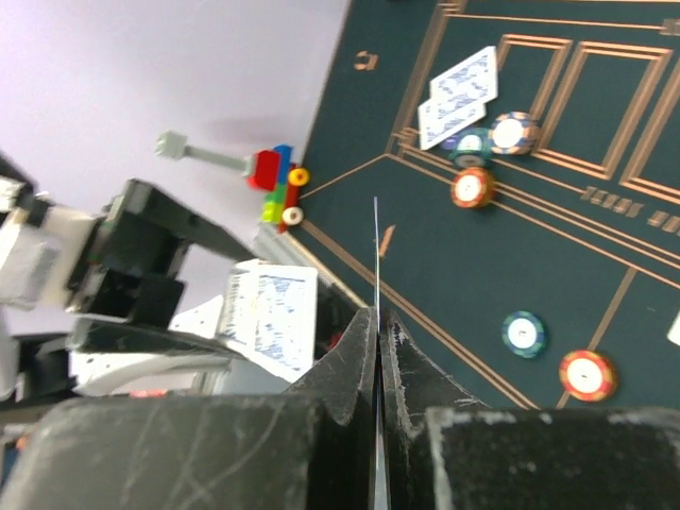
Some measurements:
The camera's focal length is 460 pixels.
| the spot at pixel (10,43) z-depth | 60.1 cm |
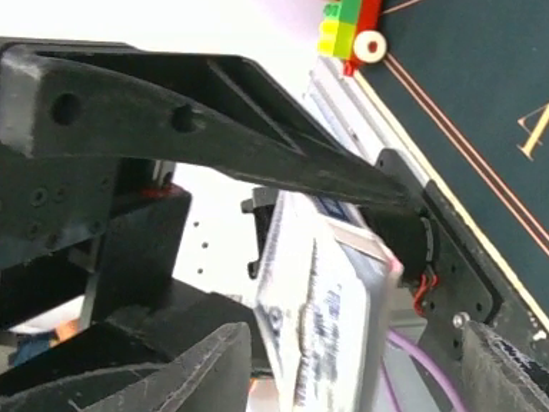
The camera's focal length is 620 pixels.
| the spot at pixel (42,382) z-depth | 18.8 cm |
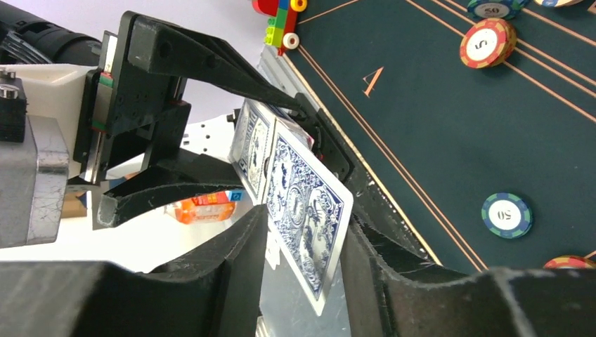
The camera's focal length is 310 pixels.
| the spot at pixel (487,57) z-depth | 26.4 cm |
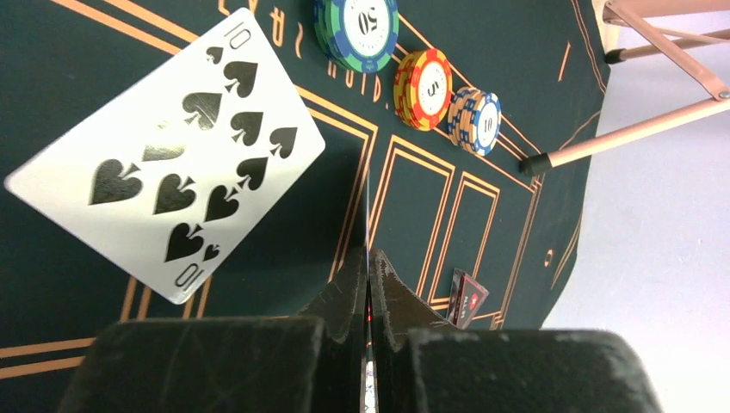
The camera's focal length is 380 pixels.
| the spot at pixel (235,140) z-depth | 13.5 cm |
